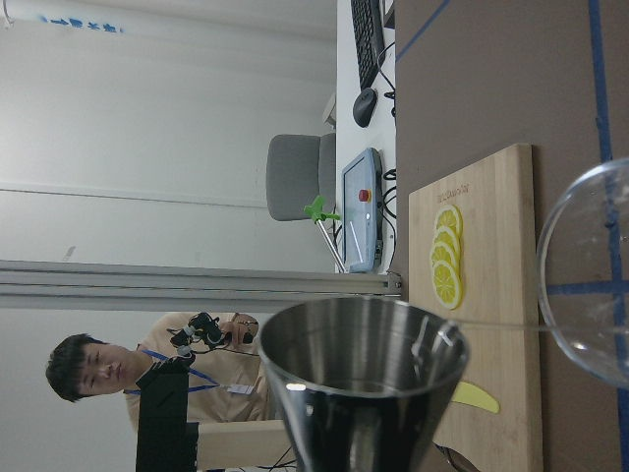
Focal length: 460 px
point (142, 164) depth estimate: 2.57 meters
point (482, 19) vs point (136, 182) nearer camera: point (482, 19)
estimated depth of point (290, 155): 2.17 meters
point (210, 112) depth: 2.72 meters
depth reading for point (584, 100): 0.39 meters
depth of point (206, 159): 2.67 meters
